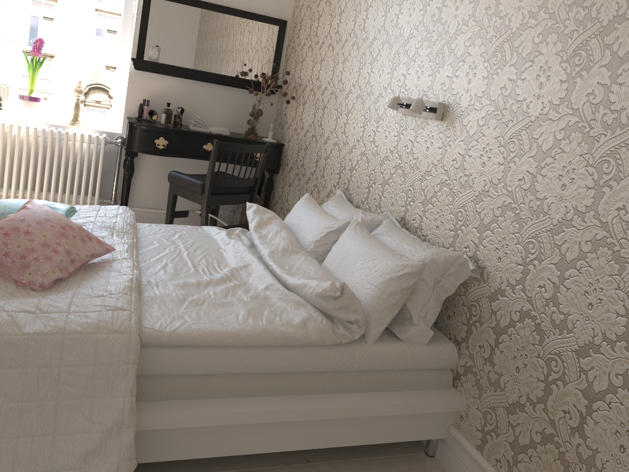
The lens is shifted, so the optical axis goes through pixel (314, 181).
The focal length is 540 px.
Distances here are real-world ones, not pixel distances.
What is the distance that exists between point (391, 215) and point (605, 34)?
44.6 inches

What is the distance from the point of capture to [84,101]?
4044 mm

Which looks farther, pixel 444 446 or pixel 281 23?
pixel 281 23

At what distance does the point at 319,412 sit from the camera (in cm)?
166

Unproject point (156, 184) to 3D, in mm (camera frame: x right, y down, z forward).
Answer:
(-1196, 25, 4099)

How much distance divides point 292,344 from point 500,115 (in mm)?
1038

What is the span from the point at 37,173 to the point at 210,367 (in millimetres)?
2646

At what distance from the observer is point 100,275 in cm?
173

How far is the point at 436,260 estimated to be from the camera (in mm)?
1928

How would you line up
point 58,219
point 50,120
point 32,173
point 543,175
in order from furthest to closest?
point 50,120 → point 32,173 → point 58,219 → point 543,175

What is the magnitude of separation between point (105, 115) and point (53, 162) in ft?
1.74

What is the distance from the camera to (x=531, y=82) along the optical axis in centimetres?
175

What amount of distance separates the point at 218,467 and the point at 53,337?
2.34 feet

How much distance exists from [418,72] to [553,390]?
139 centimetres

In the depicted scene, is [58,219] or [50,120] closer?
[58,219]

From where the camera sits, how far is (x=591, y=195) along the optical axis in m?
1.49

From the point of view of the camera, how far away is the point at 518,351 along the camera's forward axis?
5.50ft

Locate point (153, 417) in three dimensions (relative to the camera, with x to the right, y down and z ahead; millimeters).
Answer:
(-436, 641, 1472)

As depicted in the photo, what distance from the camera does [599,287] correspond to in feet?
4.71

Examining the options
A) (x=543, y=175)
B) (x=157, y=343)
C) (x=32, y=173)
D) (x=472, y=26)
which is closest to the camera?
(x=157, y=343)

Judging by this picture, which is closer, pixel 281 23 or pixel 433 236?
pixel 433 236

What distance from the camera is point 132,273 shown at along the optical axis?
1.74 metres

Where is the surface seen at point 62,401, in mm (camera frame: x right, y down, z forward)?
(-634, 553, 1366)
